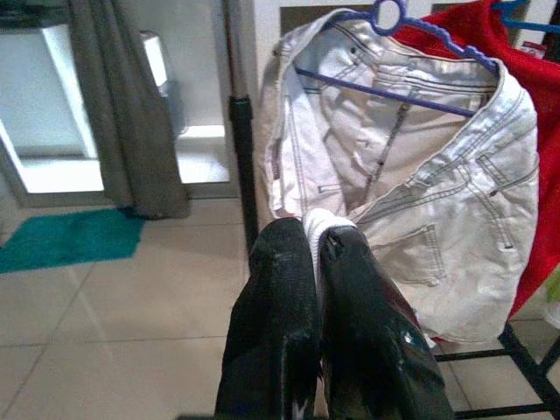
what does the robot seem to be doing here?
handling clothes on a hanging rack
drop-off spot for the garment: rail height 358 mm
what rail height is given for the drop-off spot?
358 mm
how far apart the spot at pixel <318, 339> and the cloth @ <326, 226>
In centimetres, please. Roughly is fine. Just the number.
3
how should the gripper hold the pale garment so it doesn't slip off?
pinch the waistband firmly and move slowly
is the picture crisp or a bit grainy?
a bit grainy and soft
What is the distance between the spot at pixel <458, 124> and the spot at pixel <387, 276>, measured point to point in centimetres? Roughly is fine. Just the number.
37
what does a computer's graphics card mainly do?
renders images for the display
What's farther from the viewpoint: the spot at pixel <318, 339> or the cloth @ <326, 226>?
cloth @ <326, 226>
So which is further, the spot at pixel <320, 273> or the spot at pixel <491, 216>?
spot at pixel <491, 216>
